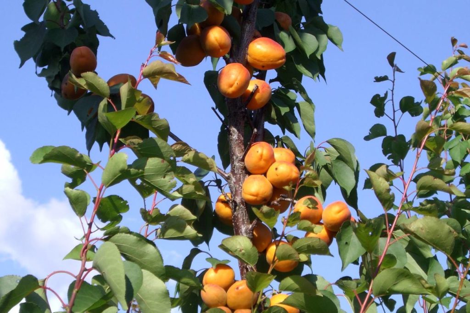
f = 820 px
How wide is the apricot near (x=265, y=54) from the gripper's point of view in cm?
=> 4.6 cm
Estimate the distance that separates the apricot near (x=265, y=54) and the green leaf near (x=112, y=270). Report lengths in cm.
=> 45.2 cm
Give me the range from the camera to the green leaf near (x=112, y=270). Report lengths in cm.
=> 82.7 cm
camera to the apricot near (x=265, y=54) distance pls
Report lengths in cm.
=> 115.8 cm
